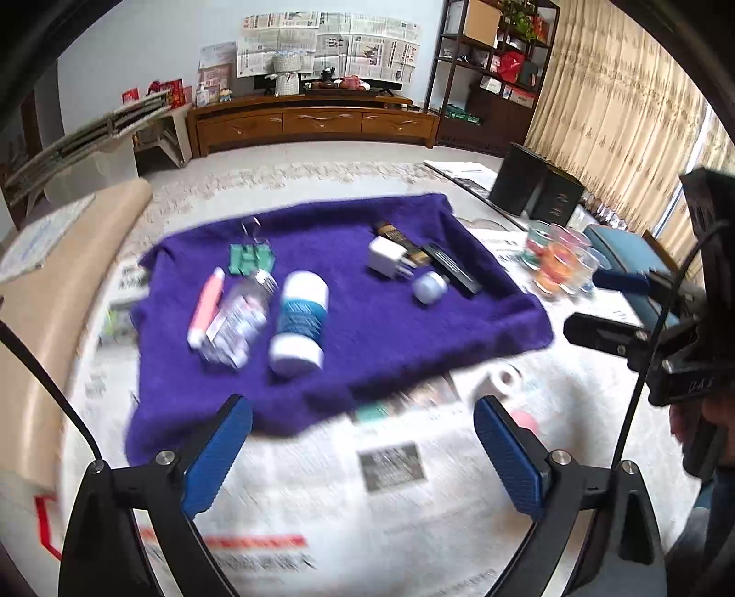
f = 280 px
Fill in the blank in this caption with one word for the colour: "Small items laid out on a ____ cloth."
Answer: Purple
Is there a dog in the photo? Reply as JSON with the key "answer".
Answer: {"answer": "no"}
Where along the depth axis is the spot at pixel 273,116, counting from the camera? Tell me briefly.
Answer: It's about 1471mm away.
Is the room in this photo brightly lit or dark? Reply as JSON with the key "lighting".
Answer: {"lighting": "bright"}
How far from the camera would you say the newspaper at pixel 391,469 is? Tell me briefly.
Answer: Maybe 168mm.
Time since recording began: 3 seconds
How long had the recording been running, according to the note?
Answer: 3 seconds
